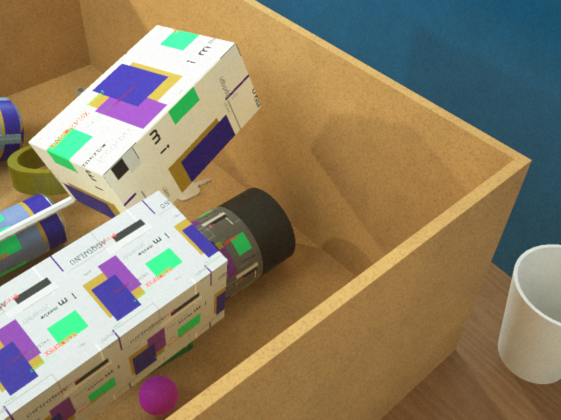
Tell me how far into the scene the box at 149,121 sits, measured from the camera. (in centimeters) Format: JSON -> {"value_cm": 46.1}
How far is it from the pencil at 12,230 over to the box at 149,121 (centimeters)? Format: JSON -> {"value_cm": 21.1}
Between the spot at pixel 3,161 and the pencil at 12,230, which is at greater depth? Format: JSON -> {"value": "spot at pixel 3,161"}
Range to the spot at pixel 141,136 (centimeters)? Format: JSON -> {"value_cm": 45.2}
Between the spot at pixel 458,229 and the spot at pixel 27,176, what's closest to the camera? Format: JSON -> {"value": "spot at pixel 458,229"}
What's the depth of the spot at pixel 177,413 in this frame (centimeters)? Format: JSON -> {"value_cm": 29.7}
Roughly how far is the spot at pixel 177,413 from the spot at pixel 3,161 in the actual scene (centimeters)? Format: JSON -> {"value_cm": 53.1}
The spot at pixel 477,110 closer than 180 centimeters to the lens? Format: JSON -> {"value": true}
